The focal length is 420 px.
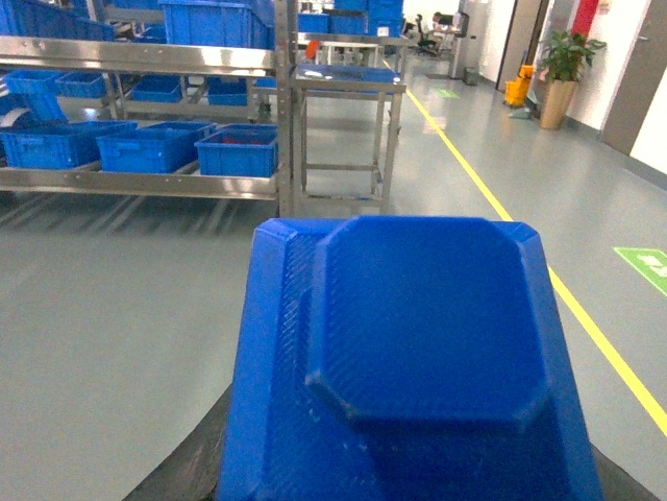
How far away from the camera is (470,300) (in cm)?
6.3

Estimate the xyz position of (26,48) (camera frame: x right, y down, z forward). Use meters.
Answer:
(-1.231, -0.831, 1.635)

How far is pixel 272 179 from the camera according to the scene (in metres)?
1.973

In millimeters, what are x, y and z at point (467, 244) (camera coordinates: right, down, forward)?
(19, -3, 66)

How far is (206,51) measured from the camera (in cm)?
166.3

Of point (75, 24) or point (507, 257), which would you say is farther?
point (75, 24)

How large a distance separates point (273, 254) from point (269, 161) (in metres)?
1.973

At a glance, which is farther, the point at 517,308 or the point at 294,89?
the point at 294,89

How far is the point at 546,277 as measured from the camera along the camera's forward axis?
67 mm

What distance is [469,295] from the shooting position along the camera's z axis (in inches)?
2.49

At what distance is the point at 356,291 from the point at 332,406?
1.7cm

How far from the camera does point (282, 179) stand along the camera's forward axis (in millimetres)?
2096

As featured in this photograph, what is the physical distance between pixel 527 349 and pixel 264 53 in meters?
1.858

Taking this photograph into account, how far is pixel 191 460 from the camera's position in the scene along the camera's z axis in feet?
0.224

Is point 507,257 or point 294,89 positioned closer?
point 507,257

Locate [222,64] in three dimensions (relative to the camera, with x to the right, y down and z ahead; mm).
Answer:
(-485, -795, 1686)

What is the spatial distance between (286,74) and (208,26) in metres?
0.354

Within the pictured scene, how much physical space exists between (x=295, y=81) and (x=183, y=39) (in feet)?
1.603

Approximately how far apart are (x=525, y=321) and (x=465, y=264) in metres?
0.012

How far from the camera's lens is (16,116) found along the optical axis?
2210 millimetres

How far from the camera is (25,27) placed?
65.62 inches
